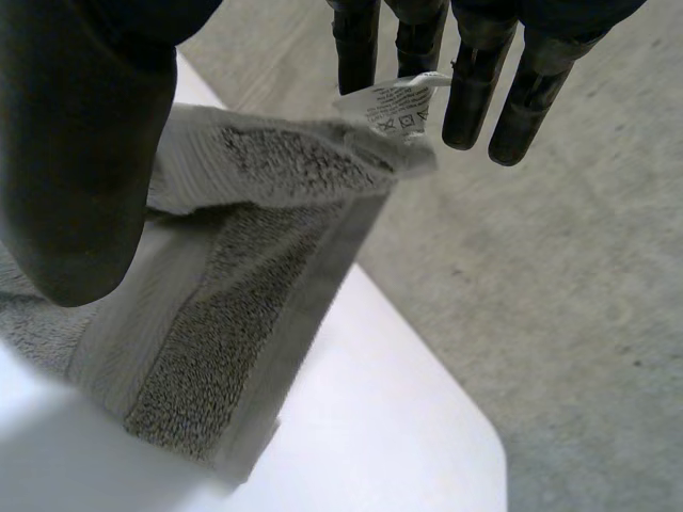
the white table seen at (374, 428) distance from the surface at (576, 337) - 0.325 meters
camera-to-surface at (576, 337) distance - 0.555 meters
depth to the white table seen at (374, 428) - 0.405 meters
